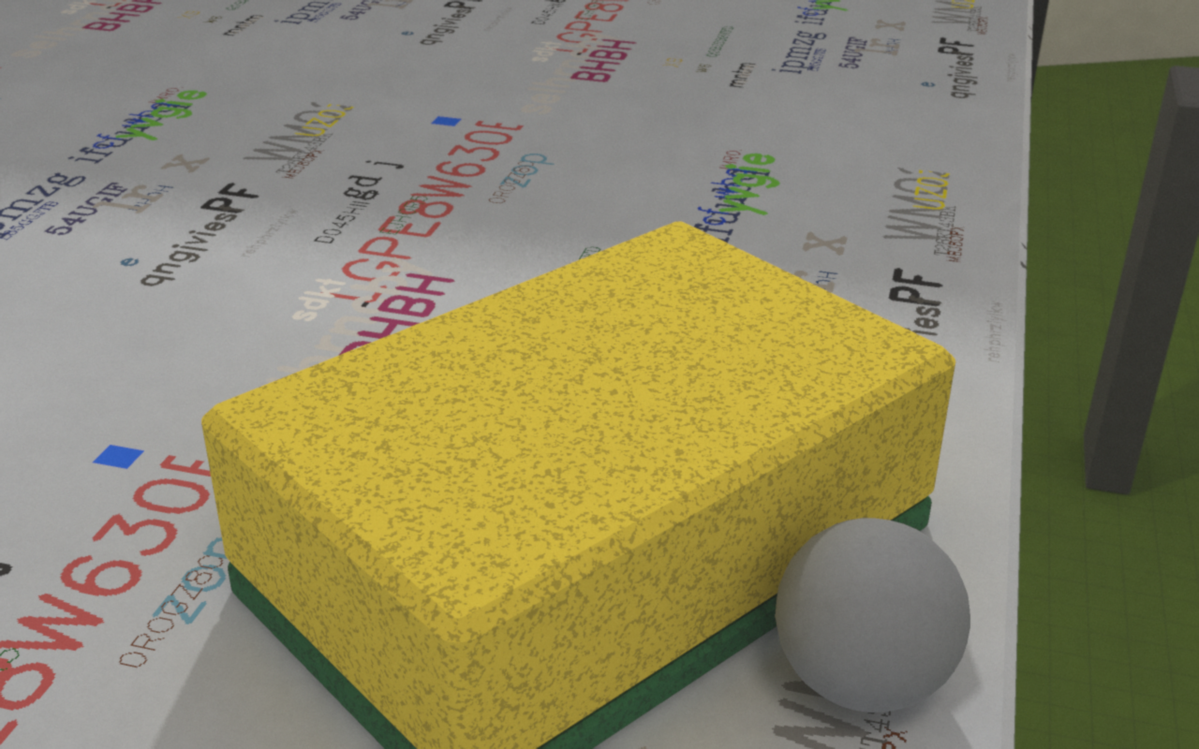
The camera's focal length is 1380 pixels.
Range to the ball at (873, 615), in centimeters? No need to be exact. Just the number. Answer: 18
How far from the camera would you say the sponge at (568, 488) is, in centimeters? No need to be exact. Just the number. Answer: 18
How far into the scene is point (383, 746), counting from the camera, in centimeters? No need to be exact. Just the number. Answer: 19
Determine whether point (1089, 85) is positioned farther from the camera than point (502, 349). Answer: Yes.
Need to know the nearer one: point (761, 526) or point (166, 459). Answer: point (761, 526)
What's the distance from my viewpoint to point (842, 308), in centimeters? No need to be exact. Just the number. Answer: 22
